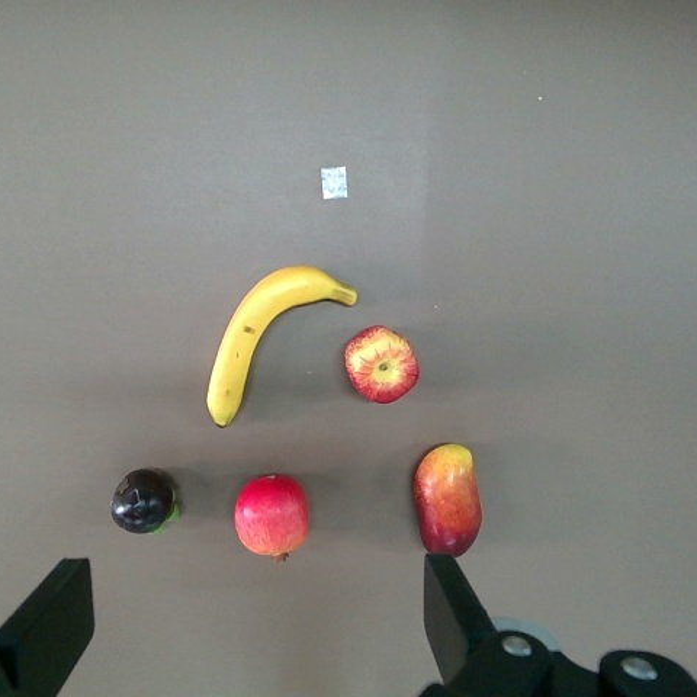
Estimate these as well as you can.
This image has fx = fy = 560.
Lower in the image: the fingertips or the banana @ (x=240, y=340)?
The fingertips are lower in the image.
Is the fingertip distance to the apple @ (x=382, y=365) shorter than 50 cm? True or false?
True
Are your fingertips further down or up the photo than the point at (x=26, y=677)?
In the photo, the fingertips appear further up.
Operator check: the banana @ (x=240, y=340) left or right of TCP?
The answer is left.
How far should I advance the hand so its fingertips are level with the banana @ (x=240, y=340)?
Around 38 cm forward.
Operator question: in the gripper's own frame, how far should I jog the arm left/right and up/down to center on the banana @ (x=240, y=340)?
Move the gripper 5 cm left and 4 cm up.
